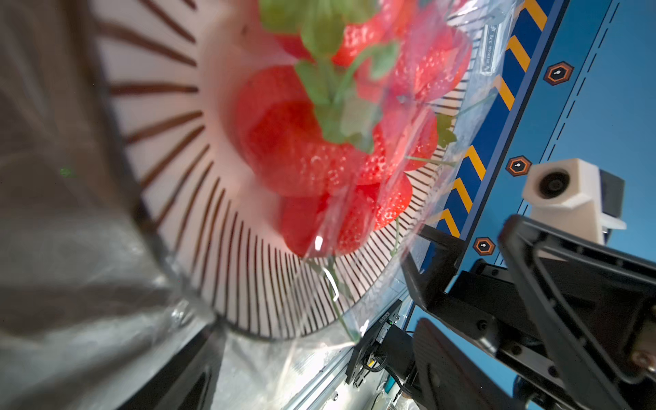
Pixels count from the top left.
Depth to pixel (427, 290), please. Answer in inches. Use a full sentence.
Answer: Pixel (427, 290) has a depth from the camera of 7.9in.
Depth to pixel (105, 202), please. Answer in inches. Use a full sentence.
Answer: Pixel (105, 202) has a depth from the camera of 2.4in.
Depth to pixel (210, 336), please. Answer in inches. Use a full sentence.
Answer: Pixel (210, 336) has a depth from the camera of 3.2in.
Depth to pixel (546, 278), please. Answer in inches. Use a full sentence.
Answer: Pixel (546, 278) has a depth from the camera of 3.9in.
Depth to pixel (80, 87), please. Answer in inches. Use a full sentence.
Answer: Pixel (80, 87) has a depth from the camera of 2.0in.
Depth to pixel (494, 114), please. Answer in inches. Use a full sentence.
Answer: Pixel (494, 114) has a depth from the camera of 22.4in.
